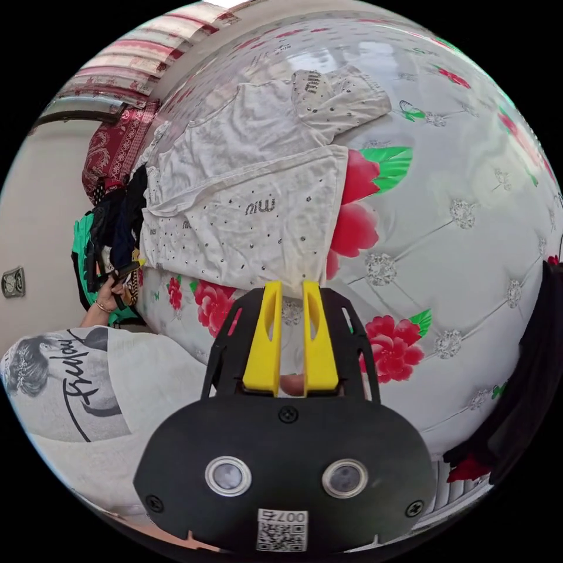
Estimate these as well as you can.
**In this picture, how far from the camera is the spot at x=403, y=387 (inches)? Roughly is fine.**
The depth is 6 in.

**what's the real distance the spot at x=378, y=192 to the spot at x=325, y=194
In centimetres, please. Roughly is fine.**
That's roughly 7 cm.

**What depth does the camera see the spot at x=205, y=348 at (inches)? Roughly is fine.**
13 in.

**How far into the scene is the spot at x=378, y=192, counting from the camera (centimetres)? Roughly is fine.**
Estimated at 16 cm.

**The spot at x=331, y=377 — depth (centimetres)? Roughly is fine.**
Roughly 6 cm.

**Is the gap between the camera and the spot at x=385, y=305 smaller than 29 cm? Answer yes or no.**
yes

